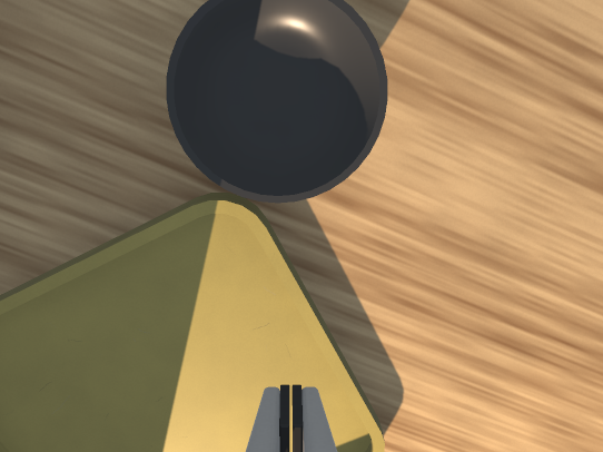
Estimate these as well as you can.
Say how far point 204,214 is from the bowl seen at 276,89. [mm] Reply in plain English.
It comes to 60 millimetres.

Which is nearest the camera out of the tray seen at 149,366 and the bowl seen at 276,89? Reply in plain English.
That's the bowl.

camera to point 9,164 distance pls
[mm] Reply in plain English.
That's 251 millimetres.

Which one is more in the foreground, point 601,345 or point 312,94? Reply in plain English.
Point 312,94.

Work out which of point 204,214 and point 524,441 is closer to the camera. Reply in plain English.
That's point 204,214.

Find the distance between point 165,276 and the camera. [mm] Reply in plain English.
About 269 millimetres.

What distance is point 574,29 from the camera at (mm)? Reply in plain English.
235 millimetres.

